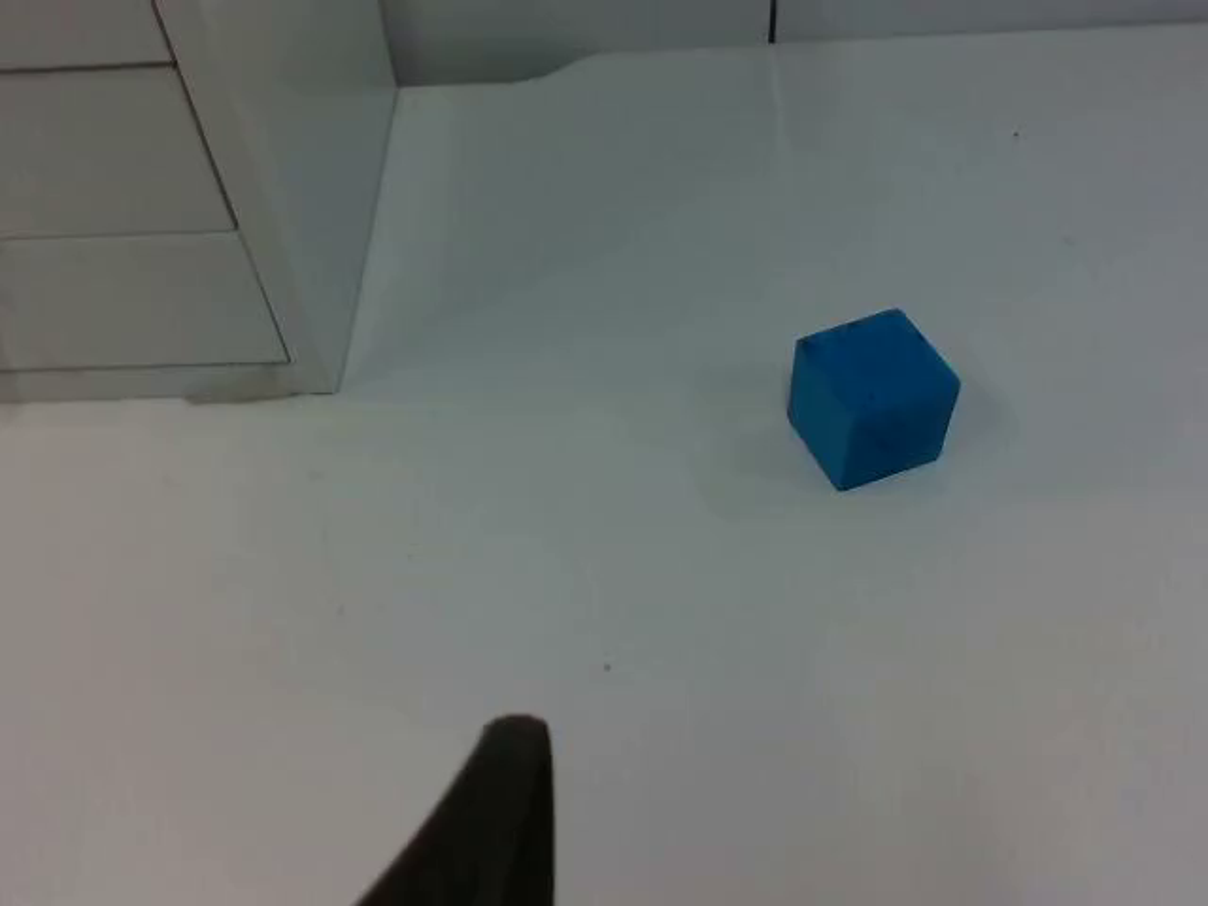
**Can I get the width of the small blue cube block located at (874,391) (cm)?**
Approximately 7.4 cm.

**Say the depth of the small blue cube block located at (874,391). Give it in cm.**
Approximately 46.4 cm.

